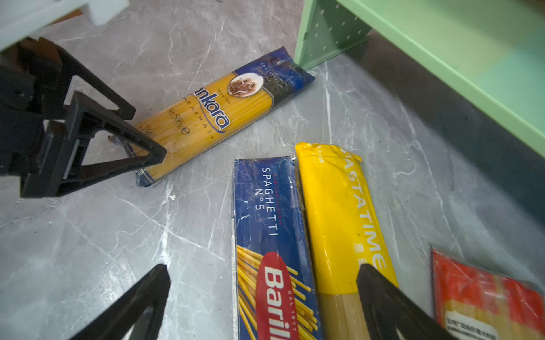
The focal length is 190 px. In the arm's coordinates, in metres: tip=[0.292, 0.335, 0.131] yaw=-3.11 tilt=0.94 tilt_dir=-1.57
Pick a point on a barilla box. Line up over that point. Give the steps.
Barilla box: at (275, 292)
Going straight down, the gripper lands at: (259, 271)
Offset right in the image ≈ 0.014 m
Offset up in the image ≈ -0.014 m
Image right, in the arm's axes = (cos(yaw), sin(yaw)) = (cos(-3.11), sin(-3.11)) = (-1.000, -0.032)
Image up, in the arm's axes = (-sin(yaw), cos(yaw)) = (0.032, -1.000)
Move = offset right × image right + offset up × image up = 0.014 × (-1.000, -0.032) + (-0.014) × (0.032, -1.000) = (-0.014, 0.014) m
Goal = tip + move = (0.292, 0.335) + (-0.014, 0.014) = (0.278, 0.349) m
Distance to move = √((-0.014)² + 0.014²) = 0.01980 m
Lined up before the move (within 0.02 m)? 0.01980 < 0.02, so yes
